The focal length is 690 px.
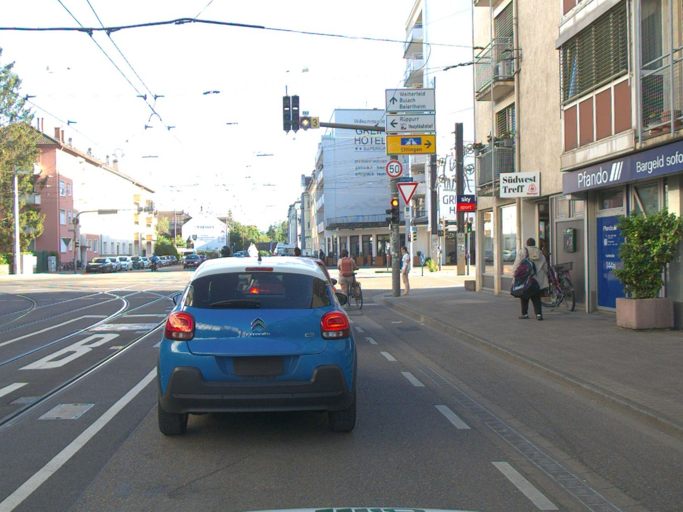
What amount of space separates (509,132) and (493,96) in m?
1.56

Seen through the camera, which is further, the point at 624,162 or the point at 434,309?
the point at 434,309

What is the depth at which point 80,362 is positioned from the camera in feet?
32.3

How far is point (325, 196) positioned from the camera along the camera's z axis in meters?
74.1

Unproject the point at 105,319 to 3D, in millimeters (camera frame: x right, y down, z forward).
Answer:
(-5608, 1436, 16340)

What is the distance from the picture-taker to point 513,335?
38.6 ft

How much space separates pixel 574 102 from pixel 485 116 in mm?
8069

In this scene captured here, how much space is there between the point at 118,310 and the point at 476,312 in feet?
31.6

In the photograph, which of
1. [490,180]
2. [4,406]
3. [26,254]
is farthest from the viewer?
[26,254]

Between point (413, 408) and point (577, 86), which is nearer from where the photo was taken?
point (413, 408)

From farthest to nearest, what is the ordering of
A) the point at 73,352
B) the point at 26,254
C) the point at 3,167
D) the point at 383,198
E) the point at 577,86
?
the point at 383,198 > the point at 26,254 > the point at 3,167 > the point at 577,86 > the point at 73,352

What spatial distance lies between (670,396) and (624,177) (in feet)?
21.7

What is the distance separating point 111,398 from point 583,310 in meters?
10.9

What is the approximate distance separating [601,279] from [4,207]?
6577 cm

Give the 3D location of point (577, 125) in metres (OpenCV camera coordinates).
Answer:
(4.83, -2.54, 14.19)

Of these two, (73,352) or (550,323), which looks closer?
(73,352)

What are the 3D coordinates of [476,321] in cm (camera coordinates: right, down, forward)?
(272, 126, 1394)

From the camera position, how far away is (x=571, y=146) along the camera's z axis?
14.5 meters

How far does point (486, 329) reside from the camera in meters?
12.6

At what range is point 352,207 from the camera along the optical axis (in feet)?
243

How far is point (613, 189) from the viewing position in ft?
46.6

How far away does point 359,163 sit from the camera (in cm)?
7423

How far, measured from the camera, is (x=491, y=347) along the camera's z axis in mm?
10957
